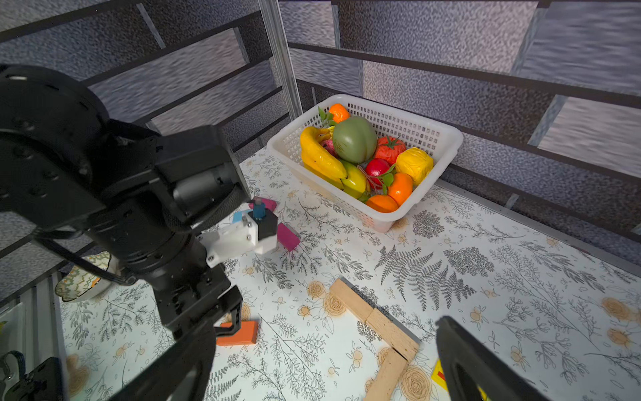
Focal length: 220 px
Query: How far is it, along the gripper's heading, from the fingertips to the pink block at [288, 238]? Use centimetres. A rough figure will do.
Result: 32 centimetres
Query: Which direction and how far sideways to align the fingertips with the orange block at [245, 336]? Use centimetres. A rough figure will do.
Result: 13 centimetres left
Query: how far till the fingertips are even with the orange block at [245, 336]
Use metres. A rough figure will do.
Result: 0.17 metres
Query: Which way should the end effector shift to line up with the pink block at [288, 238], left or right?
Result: left
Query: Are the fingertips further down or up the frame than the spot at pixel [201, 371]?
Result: up
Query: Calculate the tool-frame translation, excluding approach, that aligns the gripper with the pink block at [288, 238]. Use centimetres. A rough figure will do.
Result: 8 centimetres left, 18 centimetres down
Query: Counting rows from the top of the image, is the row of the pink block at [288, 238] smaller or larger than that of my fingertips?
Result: smaller
